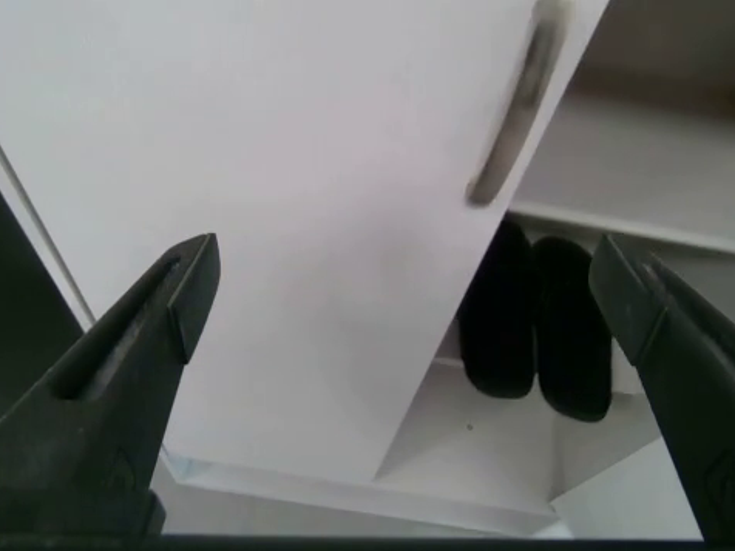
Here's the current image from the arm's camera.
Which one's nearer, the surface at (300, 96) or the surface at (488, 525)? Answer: The surface at (300, 96)
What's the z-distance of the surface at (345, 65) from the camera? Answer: 25.0cm
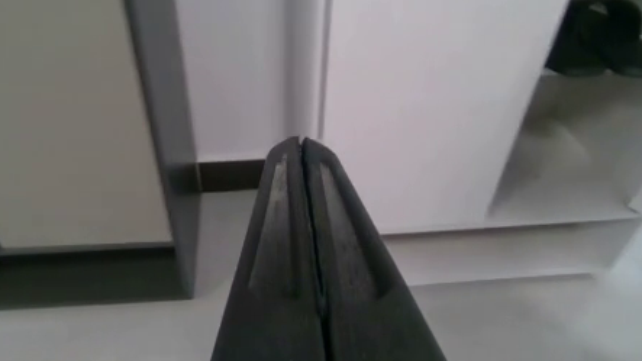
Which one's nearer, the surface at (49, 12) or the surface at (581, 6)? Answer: The surface at (49, 12)
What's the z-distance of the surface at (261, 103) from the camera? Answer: 81.0cm
